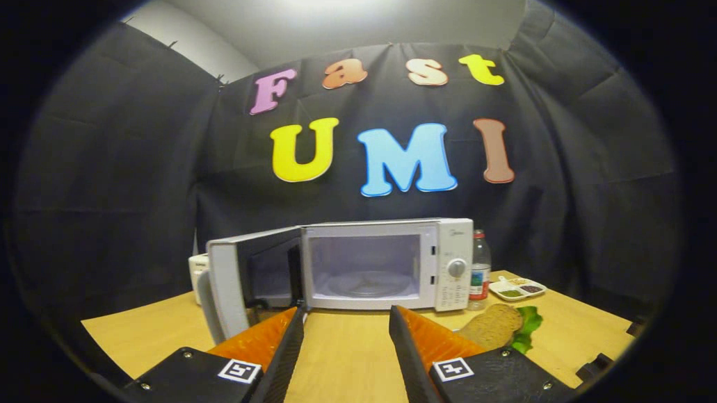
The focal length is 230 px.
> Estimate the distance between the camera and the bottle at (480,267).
42.7 cm
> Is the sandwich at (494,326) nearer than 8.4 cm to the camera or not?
No
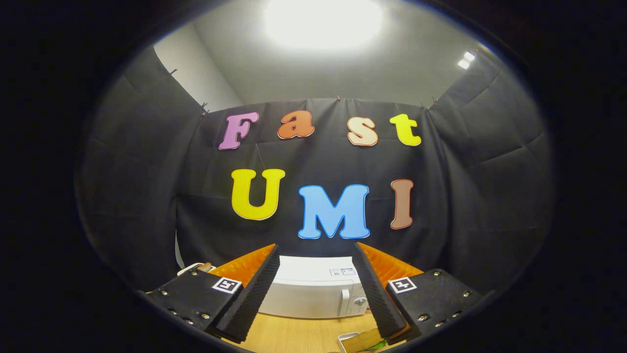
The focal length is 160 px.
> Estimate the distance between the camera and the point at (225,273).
8.5 cm
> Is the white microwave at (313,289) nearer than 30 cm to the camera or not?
No
